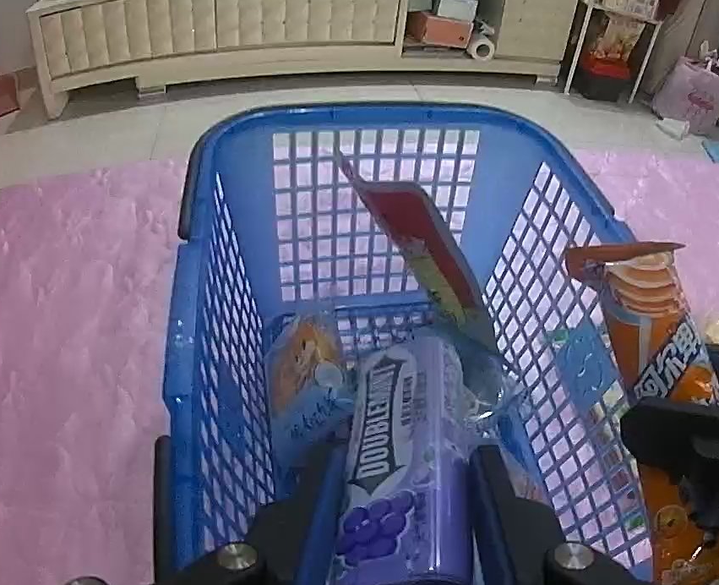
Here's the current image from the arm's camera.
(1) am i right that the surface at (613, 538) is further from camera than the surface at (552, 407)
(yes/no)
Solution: No.
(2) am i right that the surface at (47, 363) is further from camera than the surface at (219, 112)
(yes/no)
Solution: No.
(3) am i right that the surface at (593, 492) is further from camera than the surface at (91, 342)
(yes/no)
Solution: No.
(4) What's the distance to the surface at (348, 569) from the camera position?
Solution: 93 mm.
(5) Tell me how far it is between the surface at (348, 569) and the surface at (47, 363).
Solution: 267 mm.
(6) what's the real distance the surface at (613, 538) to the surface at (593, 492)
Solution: 26 mm.
